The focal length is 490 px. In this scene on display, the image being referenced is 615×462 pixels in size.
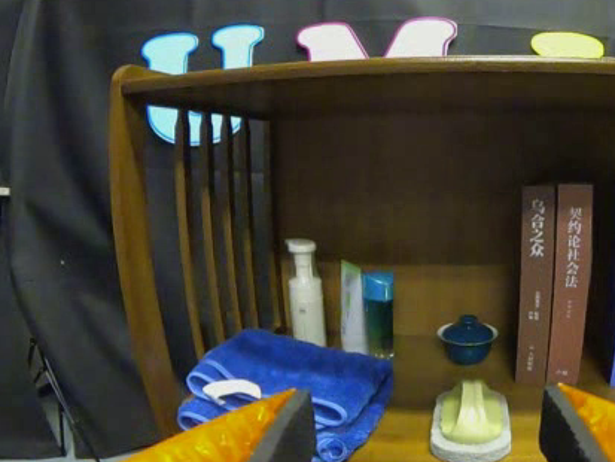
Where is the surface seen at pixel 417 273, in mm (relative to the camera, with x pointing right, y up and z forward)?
(156, -71, 688)

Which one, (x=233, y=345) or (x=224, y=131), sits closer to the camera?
(x=233, y=345)

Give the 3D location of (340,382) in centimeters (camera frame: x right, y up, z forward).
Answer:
(2.6, -17.2, 46.4)

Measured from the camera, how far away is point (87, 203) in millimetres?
1249

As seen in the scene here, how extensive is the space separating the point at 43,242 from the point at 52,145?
305 mm

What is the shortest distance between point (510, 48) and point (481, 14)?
0.111 m

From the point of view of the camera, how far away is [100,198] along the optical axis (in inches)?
48.12

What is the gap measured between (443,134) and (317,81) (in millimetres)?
340

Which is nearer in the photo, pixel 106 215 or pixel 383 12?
pixel 383 12

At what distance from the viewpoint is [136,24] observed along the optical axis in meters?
1.124

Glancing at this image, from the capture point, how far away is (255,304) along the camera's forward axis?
66.3 centimetres

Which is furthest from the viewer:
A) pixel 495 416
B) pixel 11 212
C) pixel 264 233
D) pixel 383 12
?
pixel 11 212

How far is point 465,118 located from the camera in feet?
2.064

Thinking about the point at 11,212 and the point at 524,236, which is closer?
the point at 524,236

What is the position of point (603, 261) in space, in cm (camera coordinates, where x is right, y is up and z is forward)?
(35.6, -4.9, 51.4)

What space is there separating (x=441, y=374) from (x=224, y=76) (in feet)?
1.504

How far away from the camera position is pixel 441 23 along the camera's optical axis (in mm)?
945

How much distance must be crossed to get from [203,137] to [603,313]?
0.538 m

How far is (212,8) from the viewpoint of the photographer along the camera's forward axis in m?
1.072

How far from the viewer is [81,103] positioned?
1186 millimetres

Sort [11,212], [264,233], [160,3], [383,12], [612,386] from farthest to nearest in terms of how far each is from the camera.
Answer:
1. [11,212]
2. [160,3]
3. [383,12]
4. [264,233]
5. [612,386]

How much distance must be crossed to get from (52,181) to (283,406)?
52.33 inches

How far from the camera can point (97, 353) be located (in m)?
1.329
